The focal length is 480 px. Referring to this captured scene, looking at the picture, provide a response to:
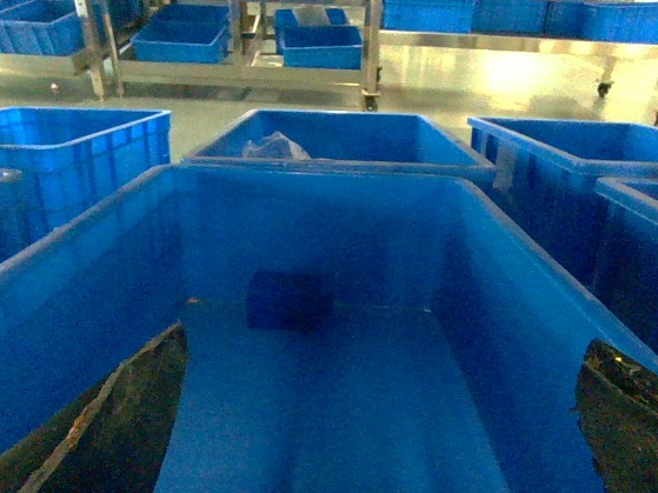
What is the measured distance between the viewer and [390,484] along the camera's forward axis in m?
0.34

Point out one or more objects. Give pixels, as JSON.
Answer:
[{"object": "crumpled clear plastic bag", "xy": [273, 145]}]

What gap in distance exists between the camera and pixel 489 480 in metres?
0.33

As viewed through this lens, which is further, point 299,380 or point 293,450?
point 299,380

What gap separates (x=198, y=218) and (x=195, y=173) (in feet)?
0.16

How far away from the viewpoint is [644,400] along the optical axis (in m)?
0.08

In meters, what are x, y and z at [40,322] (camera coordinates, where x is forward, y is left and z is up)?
(0.280, 0.168, -0.045)

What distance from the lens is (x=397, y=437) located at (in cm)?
37.3

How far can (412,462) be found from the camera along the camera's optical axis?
351 mm

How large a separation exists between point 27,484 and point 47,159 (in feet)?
2.02

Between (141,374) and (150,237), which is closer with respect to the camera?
(141,374)

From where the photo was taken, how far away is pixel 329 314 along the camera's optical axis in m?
0.52

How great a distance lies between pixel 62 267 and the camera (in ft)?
0.99

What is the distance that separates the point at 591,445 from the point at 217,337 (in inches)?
16.97

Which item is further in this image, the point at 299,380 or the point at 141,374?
the point at 299,380

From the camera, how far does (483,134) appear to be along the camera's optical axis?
0.87m

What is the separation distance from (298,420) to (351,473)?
0.214ft

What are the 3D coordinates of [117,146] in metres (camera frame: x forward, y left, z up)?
(0.737, 0.324, 0.154)
